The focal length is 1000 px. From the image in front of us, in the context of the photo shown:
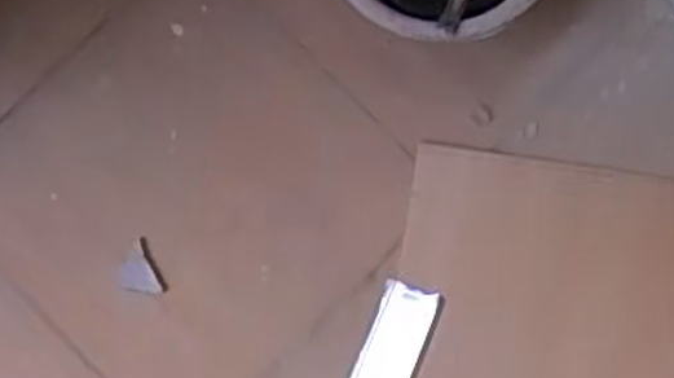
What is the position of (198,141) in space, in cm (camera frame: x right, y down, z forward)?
(-14.9, -5.1, 111.4)

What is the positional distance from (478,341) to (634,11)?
1.315 feet

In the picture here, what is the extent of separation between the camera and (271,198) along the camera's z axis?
1.097m

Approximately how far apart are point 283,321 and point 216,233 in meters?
0.121

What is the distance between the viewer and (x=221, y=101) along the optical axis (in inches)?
43.83

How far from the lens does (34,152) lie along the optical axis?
1116 mm

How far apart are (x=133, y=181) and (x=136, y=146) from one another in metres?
0.038

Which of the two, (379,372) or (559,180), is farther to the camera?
(559,180)

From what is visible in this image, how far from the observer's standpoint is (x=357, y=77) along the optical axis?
1114mm

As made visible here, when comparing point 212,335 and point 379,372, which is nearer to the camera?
point 379,372

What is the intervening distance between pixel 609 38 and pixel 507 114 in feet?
0.461

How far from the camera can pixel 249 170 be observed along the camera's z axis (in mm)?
1103

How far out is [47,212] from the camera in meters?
1.111

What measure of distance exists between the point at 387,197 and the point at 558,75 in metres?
0.232

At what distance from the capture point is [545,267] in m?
1.028

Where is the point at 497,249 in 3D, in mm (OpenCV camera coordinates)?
(168, 63, 1035)

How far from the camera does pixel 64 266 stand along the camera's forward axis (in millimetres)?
1110

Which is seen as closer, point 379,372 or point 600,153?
point 379,372

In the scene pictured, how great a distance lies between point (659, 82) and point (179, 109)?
1.719 feet

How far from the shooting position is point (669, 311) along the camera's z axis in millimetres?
1027

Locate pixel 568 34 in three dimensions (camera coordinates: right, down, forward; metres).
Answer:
(0.256, -0.171, 1.089)
